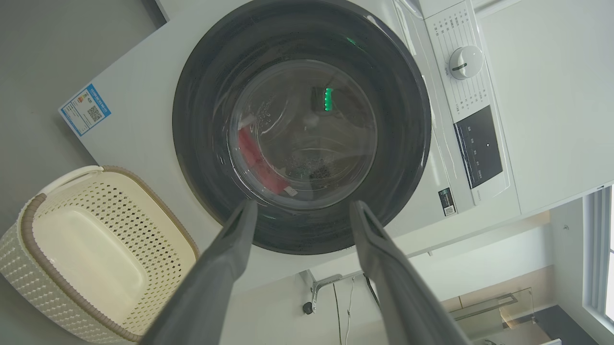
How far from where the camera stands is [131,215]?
45.8 centimetres

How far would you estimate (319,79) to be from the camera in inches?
17.02

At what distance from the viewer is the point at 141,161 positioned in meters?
0.47

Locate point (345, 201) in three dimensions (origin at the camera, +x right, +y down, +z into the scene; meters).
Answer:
(0.075, 0.068, 0.467)

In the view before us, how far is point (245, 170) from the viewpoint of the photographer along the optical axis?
47.6 cm

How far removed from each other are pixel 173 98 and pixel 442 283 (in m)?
3.45

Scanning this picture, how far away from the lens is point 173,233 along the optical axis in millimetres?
477

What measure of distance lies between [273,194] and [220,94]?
0.22 metres

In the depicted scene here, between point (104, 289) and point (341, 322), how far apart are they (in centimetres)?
150.7

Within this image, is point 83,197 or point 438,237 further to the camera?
point 438,237

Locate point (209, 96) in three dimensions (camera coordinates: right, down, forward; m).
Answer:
(-0.168, -0.123, 0.401)

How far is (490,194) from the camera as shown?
457mm

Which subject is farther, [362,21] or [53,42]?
[53,42]

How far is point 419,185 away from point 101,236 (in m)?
0.63

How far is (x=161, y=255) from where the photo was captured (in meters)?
0.49

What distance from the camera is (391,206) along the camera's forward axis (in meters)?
0.43

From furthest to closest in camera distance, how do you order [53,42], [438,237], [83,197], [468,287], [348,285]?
[468,287] → [348,285] → [438,237] → [53,42] → [83,197]

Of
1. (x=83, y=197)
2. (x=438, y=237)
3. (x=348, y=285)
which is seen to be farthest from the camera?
(x=348, y=285)

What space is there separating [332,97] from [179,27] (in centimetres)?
29.3

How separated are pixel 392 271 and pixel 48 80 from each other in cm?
75.4

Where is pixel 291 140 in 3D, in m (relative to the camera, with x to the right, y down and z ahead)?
(-0.034, -0.057, 0.491)

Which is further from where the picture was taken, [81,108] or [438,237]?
[438,237]

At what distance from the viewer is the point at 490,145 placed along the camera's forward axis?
16.96 inches
